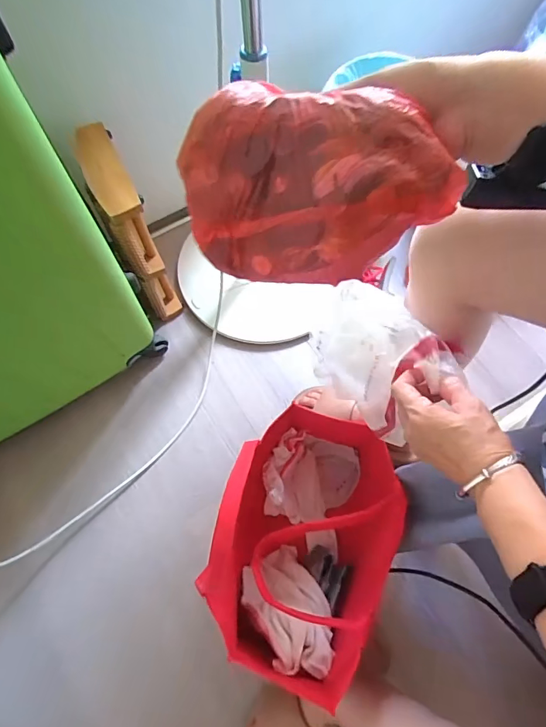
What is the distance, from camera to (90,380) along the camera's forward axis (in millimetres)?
713

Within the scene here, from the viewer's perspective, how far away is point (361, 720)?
48.2 centimetres

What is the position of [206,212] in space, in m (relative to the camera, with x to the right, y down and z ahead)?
(-0.043, -0.097, 0.267)

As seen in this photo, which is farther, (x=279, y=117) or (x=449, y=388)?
(x=449, y=388)

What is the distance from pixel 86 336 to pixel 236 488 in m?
0.333

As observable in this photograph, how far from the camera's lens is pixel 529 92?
0.254 metres

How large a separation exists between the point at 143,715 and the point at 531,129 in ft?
2.944

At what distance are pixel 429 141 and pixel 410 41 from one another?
1151 mm

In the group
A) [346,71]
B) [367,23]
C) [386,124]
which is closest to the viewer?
[386,124]

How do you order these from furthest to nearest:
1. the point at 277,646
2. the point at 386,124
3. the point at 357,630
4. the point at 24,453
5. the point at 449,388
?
the point at 24,453 → the point at 277,646 → the point at 357,630 → the point at 449,388 → the point at 386,124

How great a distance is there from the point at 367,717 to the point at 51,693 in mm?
505

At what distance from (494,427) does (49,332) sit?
0.561 m

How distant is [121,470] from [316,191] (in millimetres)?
677

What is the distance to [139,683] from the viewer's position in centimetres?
68.0

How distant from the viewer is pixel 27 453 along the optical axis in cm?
70.1

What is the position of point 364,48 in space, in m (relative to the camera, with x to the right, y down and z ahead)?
(0.238, -0.817, 1.076)

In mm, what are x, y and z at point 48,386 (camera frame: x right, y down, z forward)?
(-357, 36, 660)

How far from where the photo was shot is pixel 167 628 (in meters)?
0.711

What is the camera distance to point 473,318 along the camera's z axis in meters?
0.447

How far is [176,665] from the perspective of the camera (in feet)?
2.280

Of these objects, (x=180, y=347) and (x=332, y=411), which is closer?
(x=332, y=411)

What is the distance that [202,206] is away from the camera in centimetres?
26.5

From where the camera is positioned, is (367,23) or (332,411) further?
(367,23)
